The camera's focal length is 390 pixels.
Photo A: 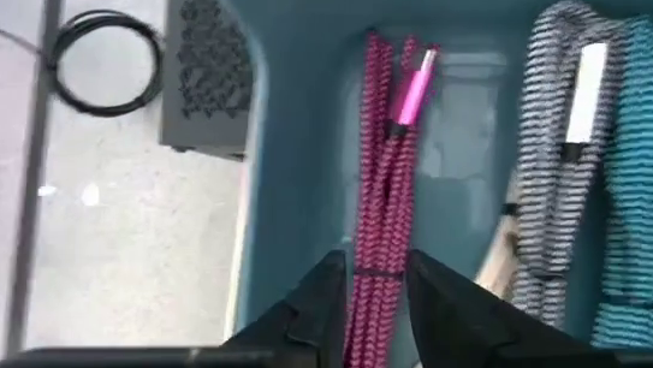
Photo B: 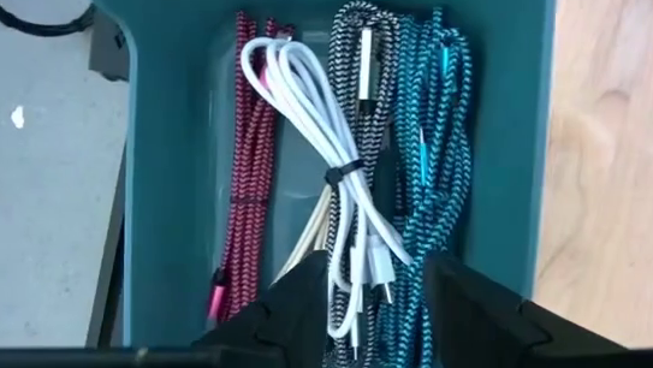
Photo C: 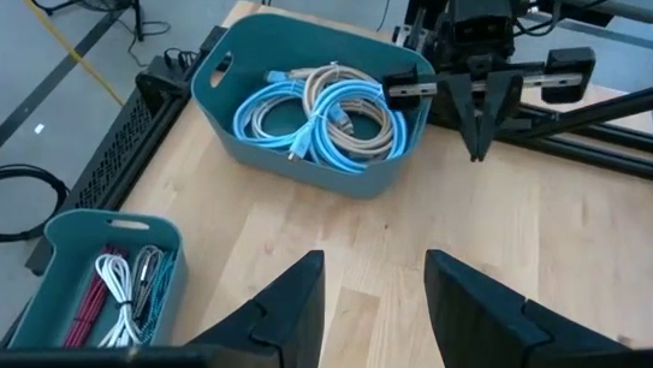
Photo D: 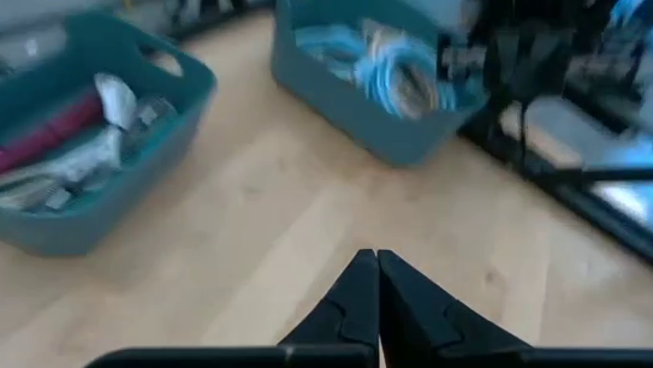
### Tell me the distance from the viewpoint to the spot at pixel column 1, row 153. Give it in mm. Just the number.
306

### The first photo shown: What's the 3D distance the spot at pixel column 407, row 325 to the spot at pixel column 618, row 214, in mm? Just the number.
74

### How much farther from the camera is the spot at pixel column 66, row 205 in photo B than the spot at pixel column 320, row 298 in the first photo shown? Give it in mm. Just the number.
1055

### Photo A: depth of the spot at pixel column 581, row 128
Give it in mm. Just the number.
109

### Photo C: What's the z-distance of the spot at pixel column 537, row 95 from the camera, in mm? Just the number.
629

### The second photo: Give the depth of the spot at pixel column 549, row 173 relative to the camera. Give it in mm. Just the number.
181

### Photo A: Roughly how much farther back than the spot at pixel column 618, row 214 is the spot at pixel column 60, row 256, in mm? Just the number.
1101

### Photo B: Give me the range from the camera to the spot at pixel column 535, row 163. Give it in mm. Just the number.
107

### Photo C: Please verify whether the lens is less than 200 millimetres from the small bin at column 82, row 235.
no

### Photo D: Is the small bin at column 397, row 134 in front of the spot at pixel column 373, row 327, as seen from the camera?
no

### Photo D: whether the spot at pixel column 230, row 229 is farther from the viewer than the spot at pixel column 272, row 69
no

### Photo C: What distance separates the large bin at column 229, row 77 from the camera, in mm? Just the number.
532

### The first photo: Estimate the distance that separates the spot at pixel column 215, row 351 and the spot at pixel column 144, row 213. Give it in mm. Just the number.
1222

